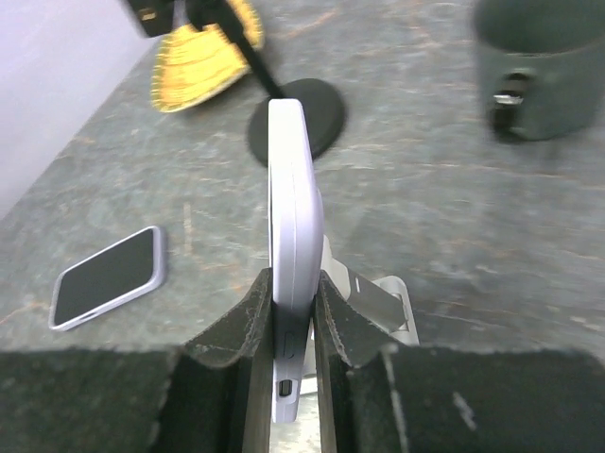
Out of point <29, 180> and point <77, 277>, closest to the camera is point <77, 277>.
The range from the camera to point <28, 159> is 64 centimetres.
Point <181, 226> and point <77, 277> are 14 centimetres apart.
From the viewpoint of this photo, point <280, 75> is 45 centimetres away.
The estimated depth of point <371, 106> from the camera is 36 centimetres.
